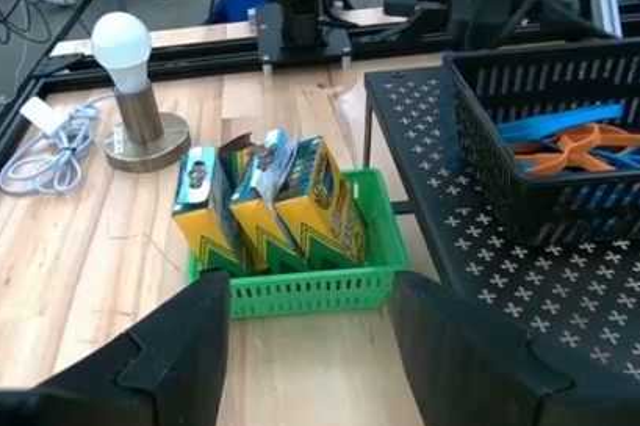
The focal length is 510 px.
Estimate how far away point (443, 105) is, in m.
0.337
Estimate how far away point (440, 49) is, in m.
0.690
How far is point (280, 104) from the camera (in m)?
0.628
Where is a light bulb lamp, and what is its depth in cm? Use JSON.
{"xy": [147, 141], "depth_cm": 55.4}
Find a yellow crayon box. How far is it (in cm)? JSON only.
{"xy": [318, 210], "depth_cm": 35.0}
